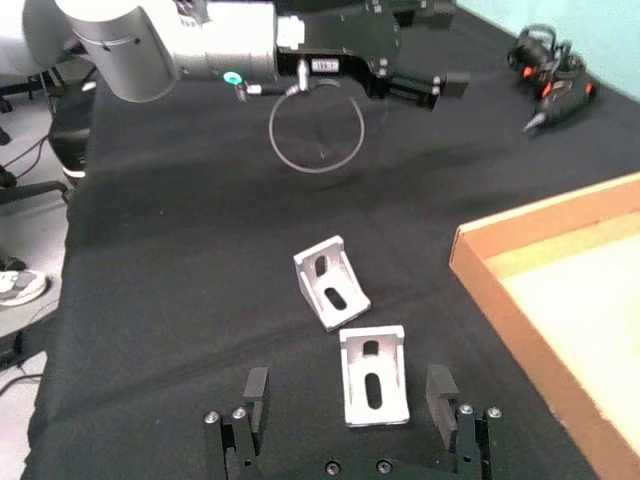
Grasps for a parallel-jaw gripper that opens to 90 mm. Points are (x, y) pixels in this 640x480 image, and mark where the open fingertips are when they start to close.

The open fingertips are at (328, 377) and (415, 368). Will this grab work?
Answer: Yes

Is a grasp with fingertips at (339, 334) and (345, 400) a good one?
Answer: No

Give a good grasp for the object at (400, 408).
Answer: [[323, 383], [422, 377]]

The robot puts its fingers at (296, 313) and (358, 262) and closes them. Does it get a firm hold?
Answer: Yes

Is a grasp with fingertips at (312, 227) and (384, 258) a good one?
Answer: No

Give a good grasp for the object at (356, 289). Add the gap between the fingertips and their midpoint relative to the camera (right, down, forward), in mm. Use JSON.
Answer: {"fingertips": [[295, 309], [366, 272]], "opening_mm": 58, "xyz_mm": [9, 34, 274]}

